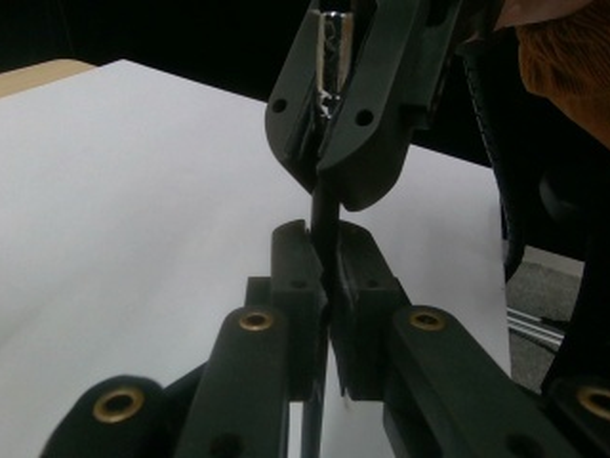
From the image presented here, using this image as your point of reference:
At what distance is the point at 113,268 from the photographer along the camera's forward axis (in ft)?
0.816

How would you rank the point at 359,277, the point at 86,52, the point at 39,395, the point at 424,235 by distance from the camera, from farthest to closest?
the point at 86,52 > the point at 424,235 > the point at 39,395 > the point at 359,277

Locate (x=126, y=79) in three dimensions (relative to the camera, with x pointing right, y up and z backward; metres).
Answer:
(-0.217, 0.182, -0.488)

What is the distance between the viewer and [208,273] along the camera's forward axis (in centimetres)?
26.3

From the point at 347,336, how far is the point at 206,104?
17.47 inches

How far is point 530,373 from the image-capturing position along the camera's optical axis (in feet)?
3.656

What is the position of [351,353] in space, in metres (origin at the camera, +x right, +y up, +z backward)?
(0.009, -0.024, -0.080)

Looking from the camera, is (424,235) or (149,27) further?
(149,27)

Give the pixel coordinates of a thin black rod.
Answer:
(323,210)

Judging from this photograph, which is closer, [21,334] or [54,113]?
[21,334]

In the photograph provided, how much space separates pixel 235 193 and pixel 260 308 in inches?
10.86

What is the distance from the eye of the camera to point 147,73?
515 mm

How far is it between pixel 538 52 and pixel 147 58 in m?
1.182

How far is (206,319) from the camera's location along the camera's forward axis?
23.4 cm

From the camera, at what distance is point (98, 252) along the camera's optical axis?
0.256 m

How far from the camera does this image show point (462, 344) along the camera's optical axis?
2.61 inches

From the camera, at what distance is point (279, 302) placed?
76 mm

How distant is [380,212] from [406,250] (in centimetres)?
4.9
